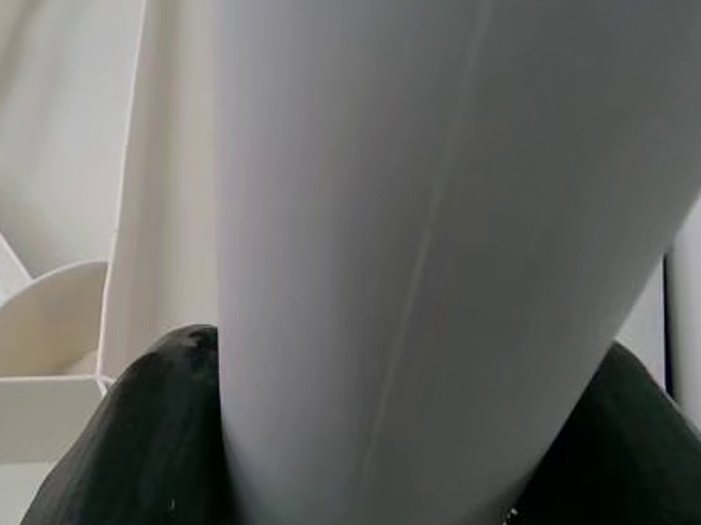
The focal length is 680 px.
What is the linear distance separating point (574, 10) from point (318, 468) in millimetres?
41

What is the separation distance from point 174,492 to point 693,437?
0.048 m

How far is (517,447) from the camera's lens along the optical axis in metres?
0.061

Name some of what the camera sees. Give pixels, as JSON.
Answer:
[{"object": "leg", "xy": [430, 214]}]

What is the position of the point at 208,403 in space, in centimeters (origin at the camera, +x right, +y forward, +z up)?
(-1.4, 6.5, -1.4)

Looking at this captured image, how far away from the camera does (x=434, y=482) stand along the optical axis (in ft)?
0.195

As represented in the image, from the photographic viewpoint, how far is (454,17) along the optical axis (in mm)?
43

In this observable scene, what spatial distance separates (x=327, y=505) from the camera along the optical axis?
6.1cm

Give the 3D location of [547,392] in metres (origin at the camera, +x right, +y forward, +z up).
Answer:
(0.016, 0.057, -0.011)

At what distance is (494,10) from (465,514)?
4.5 cm

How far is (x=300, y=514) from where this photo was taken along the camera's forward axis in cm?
6.3

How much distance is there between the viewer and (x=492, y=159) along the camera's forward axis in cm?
4.8

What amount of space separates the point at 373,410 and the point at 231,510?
0.026m

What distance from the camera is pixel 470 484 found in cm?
6.1

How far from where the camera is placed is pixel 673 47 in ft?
0.147
